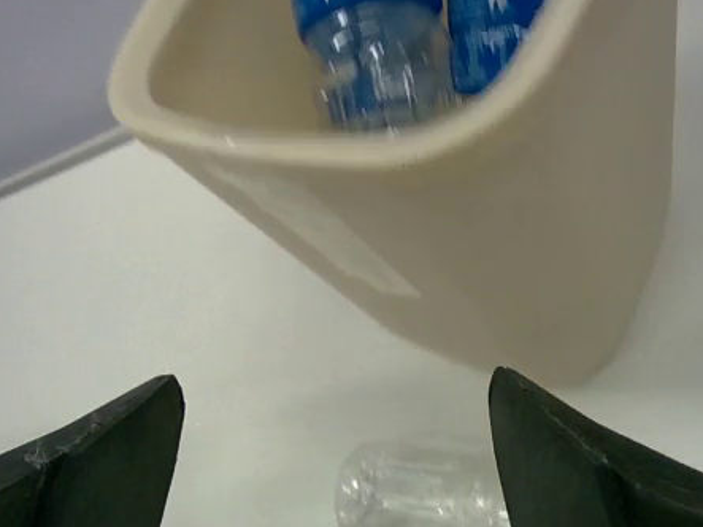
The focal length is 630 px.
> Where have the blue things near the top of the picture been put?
In the beige bin
> How far is the bin at 513,234 located from the spot at pixel 280,56, in meters?
Roughly 0.166 meters.
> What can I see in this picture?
Beige bin, plastic bottles, white surface, dark gripper fingers
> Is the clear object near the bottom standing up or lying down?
It is lying on its side.
> For the spot at pixel 230,116 and the bin at 513,234, which is farther from the camera?
The spot at pixel 230,116.
